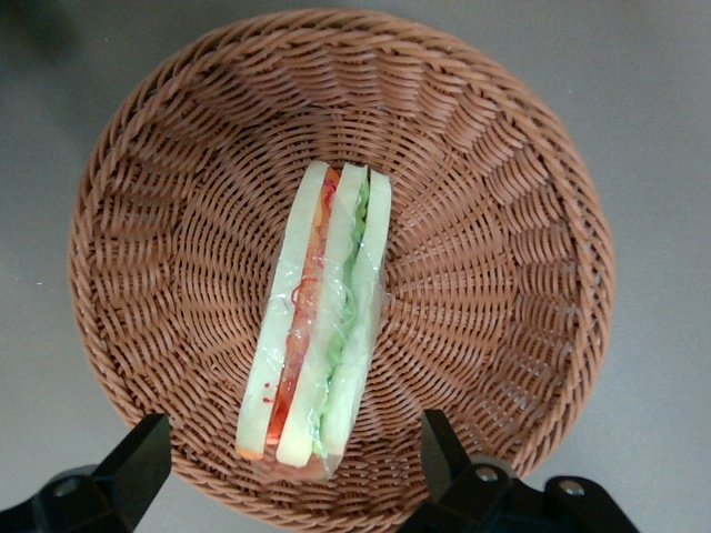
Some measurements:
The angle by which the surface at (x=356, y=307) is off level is 53 deg.
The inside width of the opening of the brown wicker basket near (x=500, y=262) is 27.4 cm.
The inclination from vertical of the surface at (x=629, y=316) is 90 deg.
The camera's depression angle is 75 deg.
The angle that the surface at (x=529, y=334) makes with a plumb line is 25 deg.
